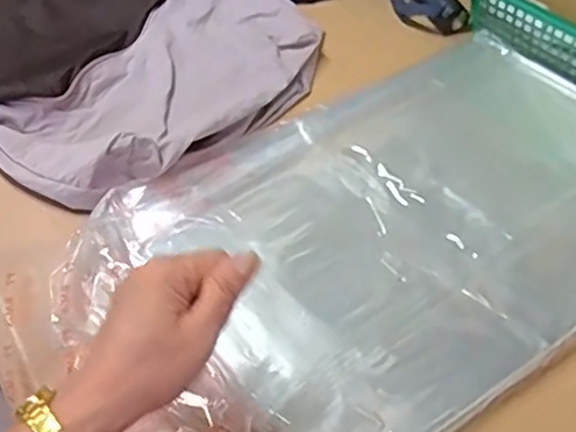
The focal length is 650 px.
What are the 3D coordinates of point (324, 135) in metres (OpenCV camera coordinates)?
(0.030, -0.073, 0.602)

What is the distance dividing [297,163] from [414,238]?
0.118 m

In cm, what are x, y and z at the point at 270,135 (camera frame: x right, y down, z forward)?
(-1.8, -7.4, 60.7)

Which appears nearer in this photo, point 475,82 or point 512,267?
point 512,267

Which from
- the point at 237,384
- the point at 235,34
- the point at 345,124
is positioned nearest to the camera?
the point at 237,384

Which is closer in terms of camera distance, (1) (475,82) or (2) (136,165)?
(2) (136,165)

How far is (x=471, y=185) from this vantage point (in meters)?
0.576

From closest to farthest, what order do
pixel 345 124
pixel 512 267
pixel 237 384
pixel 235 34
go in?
pixel 237 384
pixel 512 267
pixel 345 124
pixel 235 34

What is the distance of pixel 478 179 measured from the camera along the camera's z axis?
581 millimetres

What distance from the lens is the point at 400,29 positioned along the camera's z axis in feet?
2.561

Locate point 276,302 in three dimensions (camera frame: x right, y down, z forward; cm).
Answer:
(-1.0, 6.2, 48.4)

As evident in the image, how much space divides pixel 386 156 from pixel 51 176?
0.294m

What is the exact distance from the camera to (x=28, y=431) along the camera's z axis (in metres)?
0.323

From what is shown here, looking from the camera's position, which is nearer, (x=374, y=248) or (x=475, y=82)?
(x=374, y=248)

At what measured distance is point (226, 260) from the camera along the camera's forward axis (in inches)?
14.52

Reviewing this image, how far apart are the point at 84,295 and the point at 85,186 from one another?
0.100 meters

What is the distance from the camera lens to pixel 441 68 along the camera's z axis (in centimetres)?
68.3

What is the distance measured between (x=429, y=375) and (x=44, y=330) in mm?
269

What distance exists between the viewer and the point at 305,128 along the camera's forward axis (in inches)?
24.22

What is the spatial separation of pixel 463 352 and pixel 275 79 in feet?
1.057

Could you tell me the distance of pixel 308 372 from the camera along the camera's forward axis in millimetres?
455

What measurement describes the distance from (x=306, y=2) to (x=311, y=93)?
6.50 inches

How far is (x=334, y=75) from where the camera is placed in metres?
0.712
